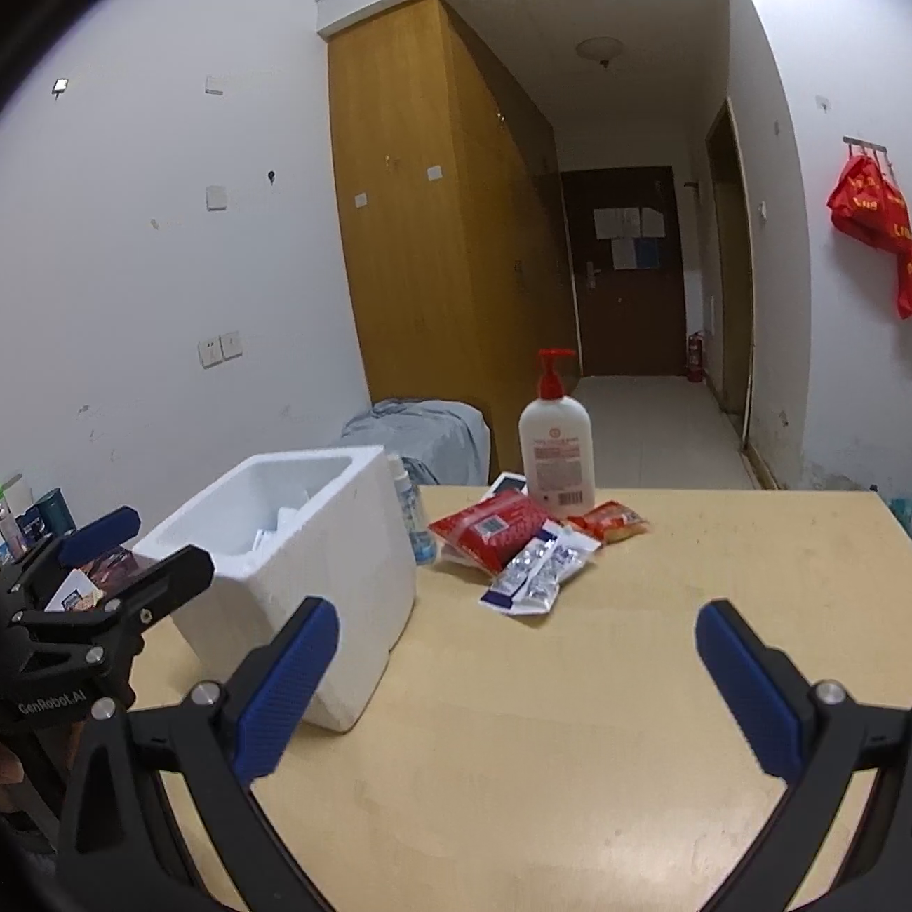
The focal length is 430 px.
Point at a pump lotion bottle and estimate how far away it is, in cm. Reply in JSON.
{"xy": [558, 450], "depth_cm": 47.5}
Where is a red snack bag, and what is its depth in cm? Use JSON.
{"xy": [491, 530], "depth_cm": 42.8}
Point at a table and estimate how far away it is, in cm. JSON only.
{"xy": [656, 702], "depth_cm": 27.3}
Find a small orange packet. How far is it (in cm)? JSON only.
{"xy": [614, 523], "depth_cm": 45.1}
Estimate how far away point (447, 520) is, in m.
0.443
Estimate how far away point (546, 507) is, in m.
0.510
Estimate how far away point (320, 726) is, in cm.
27.3
